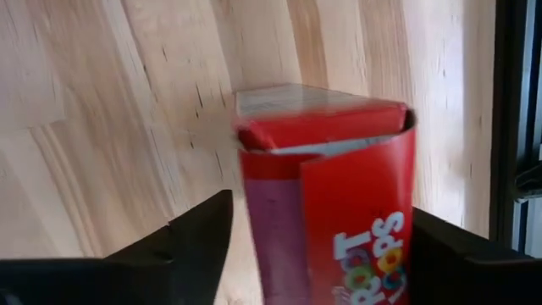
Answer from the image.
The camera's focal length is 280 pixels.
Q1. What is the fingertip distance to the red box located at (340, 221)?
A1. 4.6 cm

